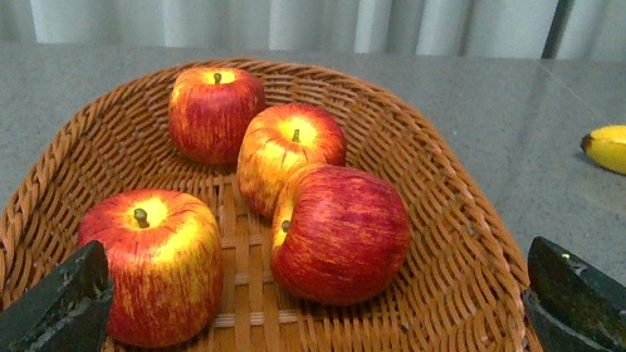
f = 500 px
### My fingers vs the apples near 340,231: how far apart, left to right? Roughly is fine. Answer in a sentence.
Compared with the fingertips, the apples near 340,231 sit off to the side by 3 cm to the right.

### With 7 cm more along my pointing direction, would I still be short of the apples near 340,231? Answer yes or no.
Yes

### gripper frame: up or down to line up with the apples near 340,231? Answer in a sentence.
To aim directly at the apples near 340,231, the end effector must shift, in its own frame, down.

